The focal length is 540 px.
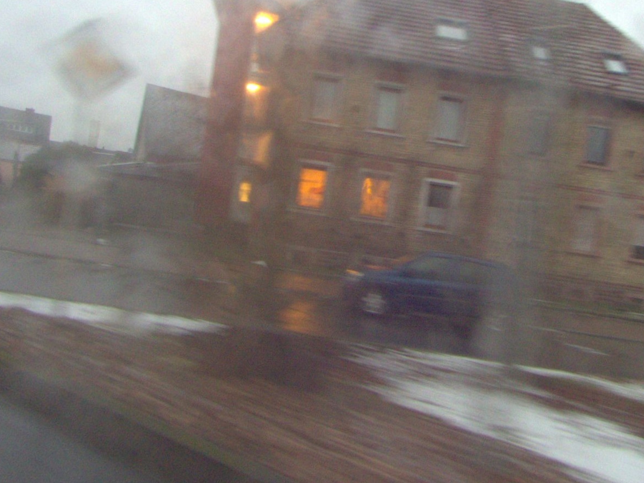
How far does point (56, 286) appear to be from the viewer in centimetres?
995

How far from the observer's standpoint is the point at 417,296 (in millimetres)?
10653

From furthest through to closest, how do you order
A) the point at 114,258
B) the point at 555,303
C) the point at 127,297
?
the point at 114,258 > the point at 127,297 > the point at 555,303

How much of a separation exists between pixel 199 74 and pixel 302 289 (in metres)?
2.65

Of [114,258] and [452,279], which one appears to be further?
[114,258]

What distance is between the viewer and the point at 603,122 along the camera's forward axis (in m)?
5.73

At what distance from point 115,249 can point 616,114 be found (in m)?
12.8

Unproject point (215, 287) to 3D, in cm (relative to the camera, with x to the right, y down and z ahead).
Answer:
(-106, 44, 569)

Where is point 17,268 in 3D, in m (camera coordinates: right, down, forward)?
(-5.71, 0.48, 11.09)

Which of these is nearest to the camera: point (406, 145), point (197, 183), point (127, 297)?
point (197, 183)

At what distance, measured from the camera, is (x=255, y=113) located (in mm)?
7019

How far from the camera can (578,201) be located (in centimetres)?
570

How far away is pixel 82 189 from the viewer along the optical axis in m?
21.3

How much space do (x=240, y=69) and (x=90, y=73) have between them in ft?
5.26

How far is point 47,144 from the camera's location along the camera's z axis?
25251 millimetres

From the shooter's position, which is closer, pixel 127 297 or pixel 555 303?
pixel 555 303

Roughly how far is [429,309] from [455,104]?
540 cm

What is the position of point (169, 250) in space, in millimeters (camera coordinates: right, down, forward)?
(-1618, 88, 6091)

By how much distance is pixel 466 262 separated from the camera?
604 cm

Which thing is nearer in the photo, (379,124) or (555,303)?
(555,303)

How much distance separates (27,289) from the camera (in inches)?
357

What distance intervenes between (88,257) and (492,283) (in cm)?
1061

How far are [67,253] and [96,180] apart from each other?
28.3 feet
